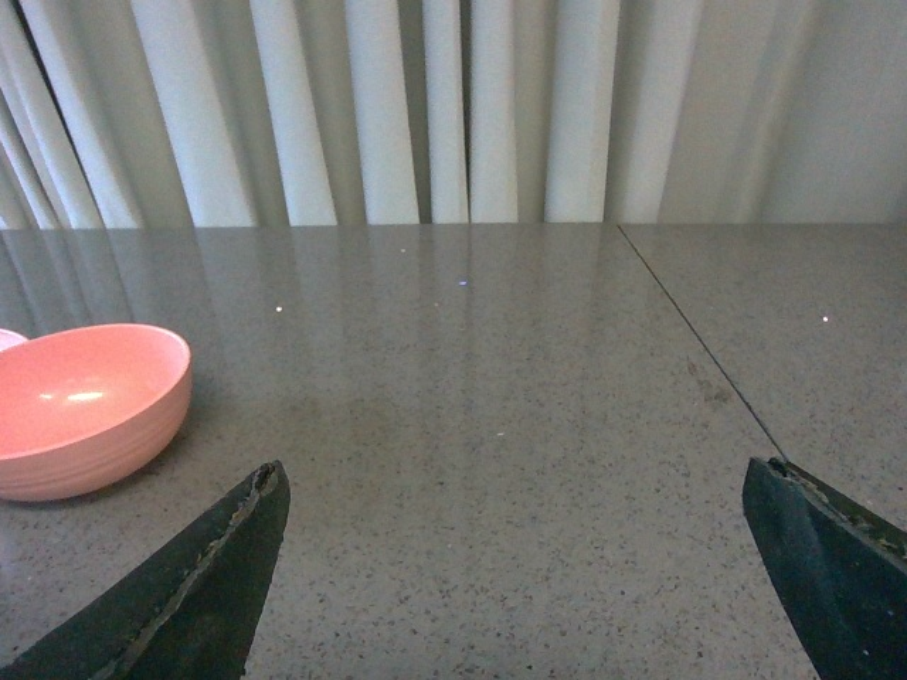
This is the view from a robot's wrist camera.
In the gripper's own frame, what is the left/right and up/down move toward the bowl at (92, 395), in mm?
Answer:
Left 256 millimeters and down 151 millimeters.
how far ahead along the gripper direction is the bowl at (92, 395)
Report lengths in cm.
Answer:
About 23.8 centimeters.
